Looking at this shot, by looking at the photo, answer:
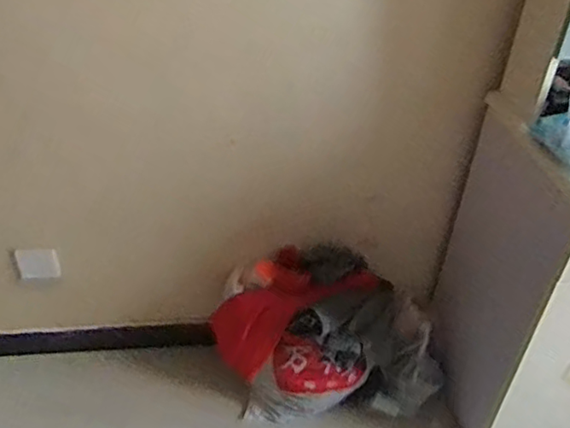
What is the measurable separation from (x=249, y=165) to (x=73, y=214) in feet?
1.548

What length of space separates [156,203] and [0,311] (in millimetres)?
519

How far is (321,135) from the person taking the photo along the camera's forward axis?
1.466 m

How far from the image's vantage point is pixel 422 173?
1393 millimetres

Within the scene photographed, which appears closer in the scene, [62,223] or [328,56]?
[328,56]

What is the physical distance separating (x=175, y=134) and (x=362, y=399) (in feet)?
2.694

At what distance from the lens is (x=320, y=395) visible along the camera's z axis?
143.7 centimetres

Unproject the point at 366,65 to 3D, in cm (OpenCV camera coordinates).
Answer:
(18.8, -34.3, 135.5)

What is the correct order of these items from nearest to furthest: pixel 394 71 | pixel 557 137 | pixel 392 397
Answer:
pixel 557 137, pixel 394 71, pixel 392 397

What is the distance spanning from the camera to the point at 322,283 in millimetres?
1407

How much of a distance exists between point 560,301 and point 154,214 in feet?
3.297

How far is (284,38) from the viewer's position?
1.380 metres

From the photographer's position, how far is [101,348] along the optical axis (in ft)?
5.448

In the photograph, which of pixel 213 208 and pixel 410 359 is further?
pixel 213 208

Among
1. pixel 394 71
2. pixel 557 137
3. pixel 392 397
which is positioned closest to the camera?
pixel 557 137

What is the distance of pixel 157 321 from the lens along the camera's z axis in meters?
1.668

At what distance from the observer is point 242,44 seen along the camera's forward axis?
139.9 centimetres

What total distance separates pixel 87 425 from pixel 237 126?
0.913 m

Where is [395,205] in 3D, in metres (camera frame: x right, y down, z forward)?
(0.272, -0.021, 1.443)

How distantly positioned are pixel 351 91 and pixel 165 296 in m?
0.763

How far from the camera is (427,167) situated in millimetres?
1384

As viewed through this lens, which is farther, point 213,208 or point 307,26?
point 213,208

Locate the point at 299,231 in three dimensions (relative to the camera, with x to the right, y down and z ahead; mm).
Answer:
(40, 47, 1553)
